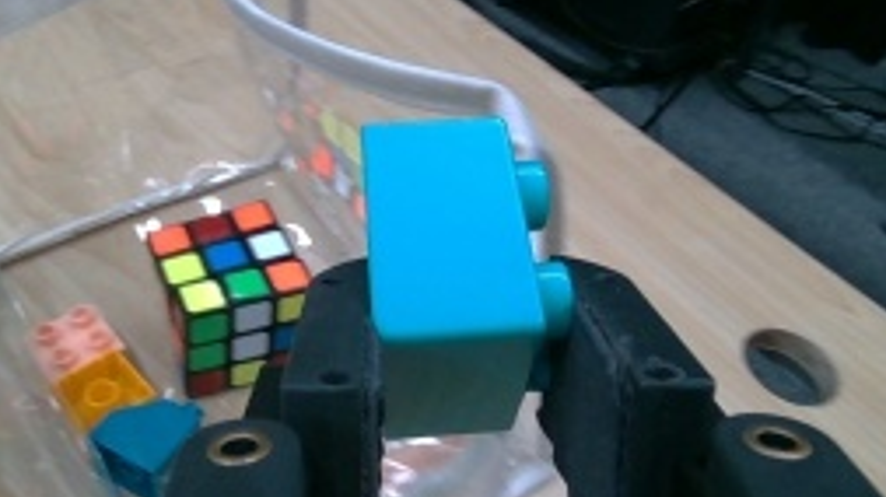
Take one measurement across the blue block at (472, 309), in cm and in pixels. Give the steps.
Actual span ≈ 4.1 cm
Edges: (460, 121), (480, 429)
Span in the image = √((480 − 460)² + (429 − 121)²) = 309 px
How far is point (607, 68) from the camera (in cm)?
177.0
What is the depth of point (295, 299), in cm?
31.7
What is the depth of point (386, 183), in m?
0.096
